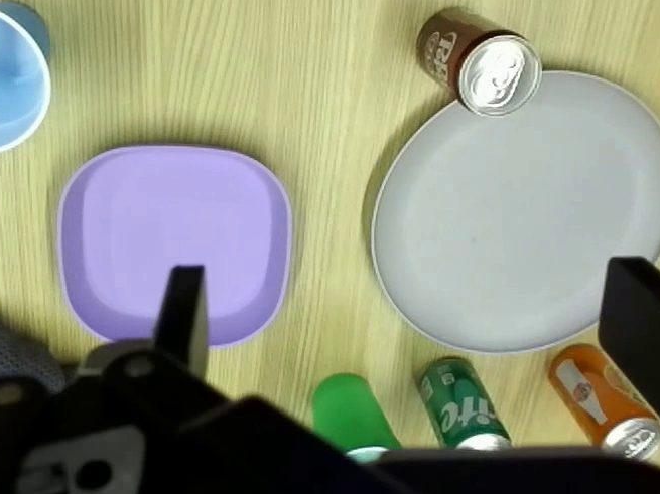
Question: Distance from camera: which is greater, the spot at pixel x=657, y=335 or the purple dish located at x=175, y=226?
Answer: purple dish located at x=175, y=226

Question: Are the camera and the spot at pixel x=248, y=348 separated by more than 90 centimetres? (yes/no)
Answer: No.

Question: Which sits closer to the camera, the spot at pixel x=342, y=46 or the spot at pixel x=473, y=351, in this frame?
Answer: spot at pixel x=342, y=46

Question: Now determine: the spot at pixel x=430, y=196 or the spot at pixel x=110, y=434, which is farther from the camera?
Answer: spot at pixel x=430, y=196

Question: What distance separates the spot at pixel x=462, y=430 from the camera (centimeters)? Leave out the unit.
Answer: 62.5

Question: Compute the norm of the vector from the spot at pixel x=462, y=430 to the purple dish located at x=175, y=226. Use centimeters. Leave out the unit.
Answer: 28.8

